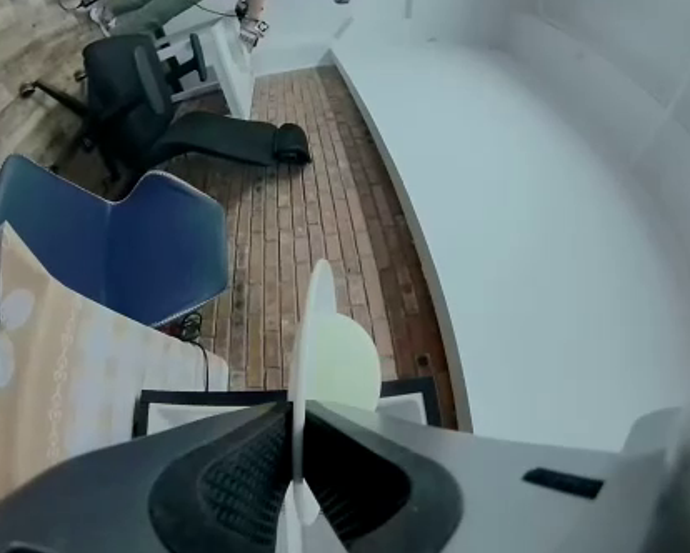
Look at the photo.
pixel <210, 95> depth (from camera): 161 cm.
nearer to lens (pixel <257, 387> / pixel <259, 247>): Pixel <257, 387>.
closest between pixel <159, 277> and pixel <274, 197>: Pixel <159, 277>.
viewer distance to pixel <150, 210>: 59 cm.
pixel <435, 408> z-depth: 32 cm.
true distance pixel <257, 387> to pixel <159, 277>: 44 cm.
d(pixel <274, 197>, pixel <210, 95>): 146 cm.
